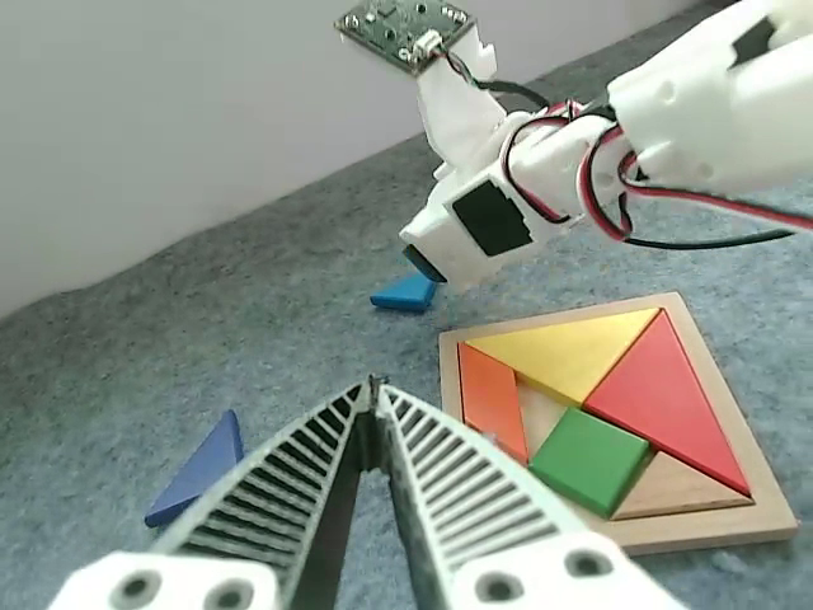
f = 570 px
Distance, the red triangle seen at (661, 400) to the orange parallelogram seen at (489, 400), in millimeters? They're about 72mm apart.
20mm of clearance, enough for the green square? No
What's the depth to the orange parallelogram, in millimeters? 263mm from the camera.
